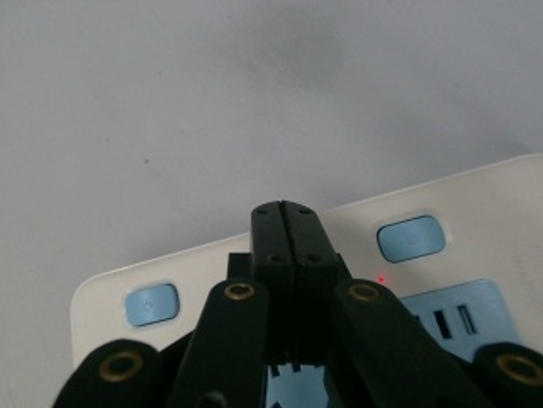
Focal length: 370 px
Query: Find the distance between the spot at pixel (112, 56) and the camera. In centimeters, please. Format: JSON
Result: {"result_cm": 18.9}
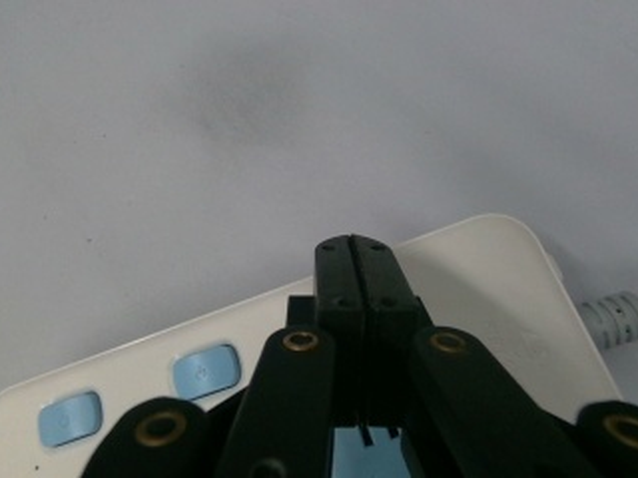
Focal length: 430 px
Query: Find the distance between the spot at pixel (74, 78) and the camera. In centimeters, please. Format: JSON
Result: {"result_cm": 19.7}
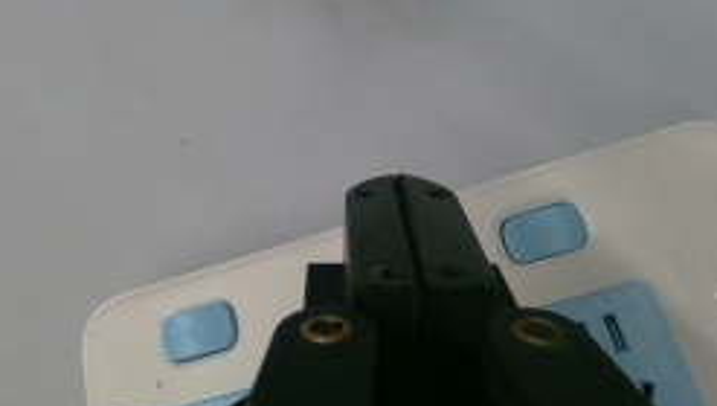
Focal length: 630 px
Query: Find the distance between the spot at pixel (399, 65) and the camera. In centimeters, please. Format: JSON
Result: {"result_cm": 19.5}
